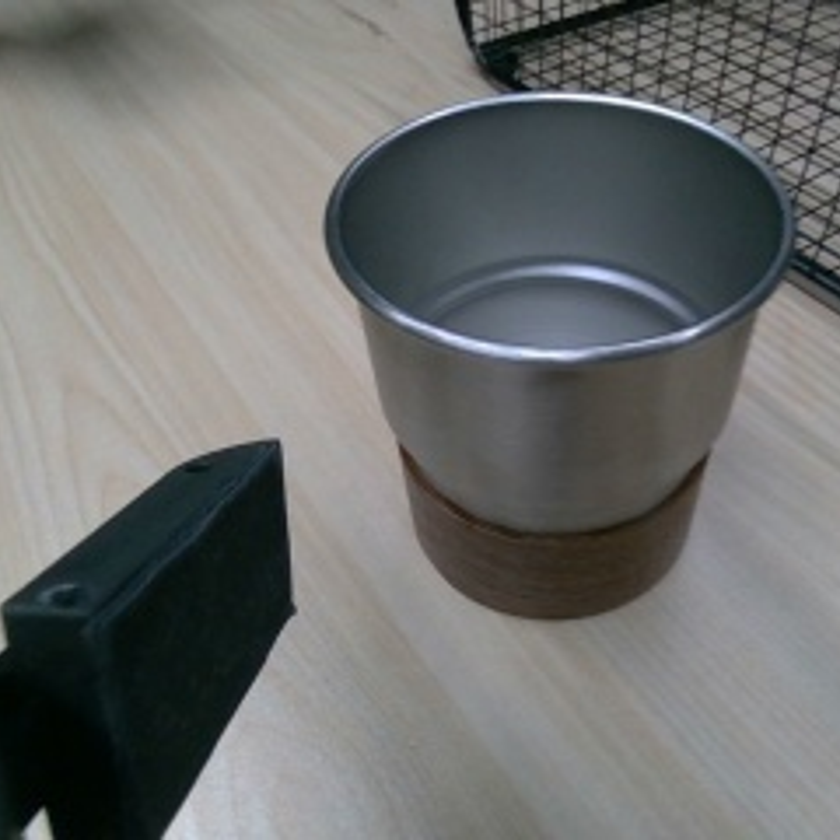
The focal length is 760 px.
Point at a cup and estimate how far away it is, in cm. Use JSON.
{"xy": [558, 225], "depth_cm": 17.6}
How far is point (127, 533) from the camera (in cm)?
7.0
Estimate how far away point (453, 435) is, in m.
0.13
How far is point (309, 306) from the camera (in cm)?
24.0
